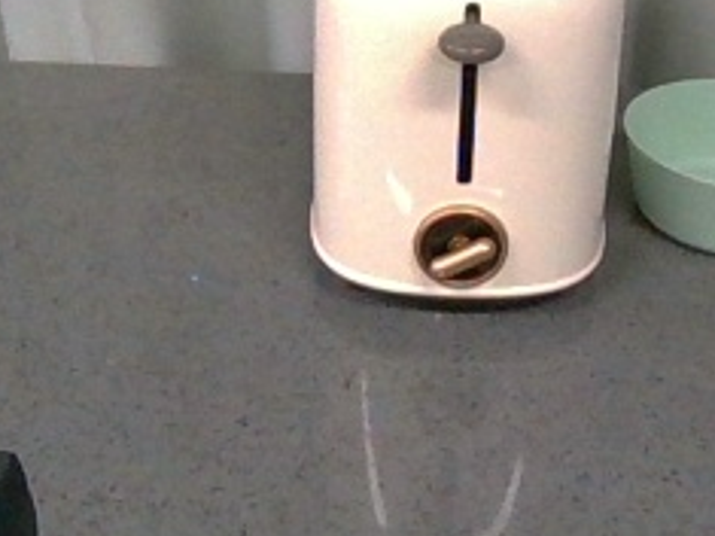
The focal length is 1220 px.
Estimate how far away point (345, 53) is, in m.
0.484
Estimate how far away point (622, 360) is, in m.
0.523
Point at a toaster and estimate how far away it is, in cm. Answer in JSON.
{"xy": [470, 31], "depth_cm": 45.0}
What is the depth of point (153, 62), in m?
0.781
